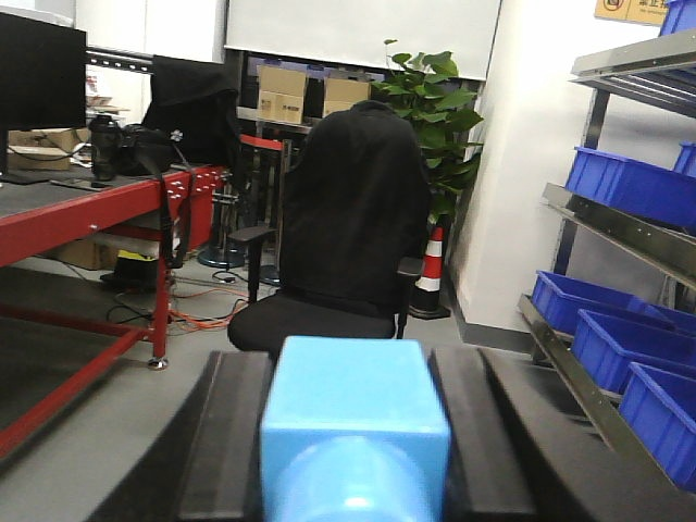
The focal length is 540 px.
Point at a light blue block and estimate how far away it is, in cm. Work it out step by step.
Location: (356, 429)
Edges: (261, 429), (448, 429)
Size in pixels = 448 - 261 = 187 px
Actual size ≈ 2.8 cm
Distance = focal length · actual size / size in pixels = 540 · 2.8 / 187 = 8.1 cm
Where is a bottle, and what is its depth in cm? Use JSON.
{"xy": [104, 129], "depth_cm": 149.8}
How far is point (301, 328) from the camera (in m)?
1.50
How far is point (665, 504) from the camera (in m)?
0.06
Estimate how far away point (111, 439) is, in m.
1.54
